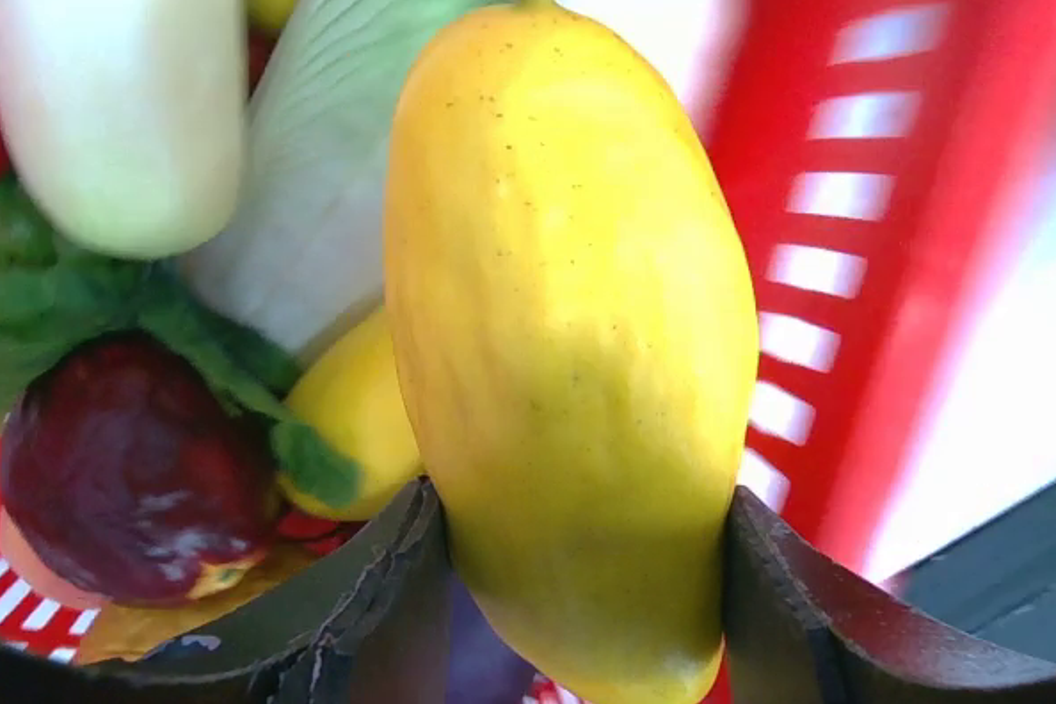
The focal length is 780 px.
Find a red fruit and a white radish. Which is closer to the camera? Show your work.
Red fruit: pixel (139, 470), depth: about 21.3 cm
White radish: pixel (112, 47), depth: about 18.1 cm
Depths: 18.1 < 21.3
Closer: white radish
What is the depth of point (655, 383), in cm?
10.7
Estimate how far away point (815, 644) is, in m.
0.076
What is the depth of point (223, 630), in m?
0.078
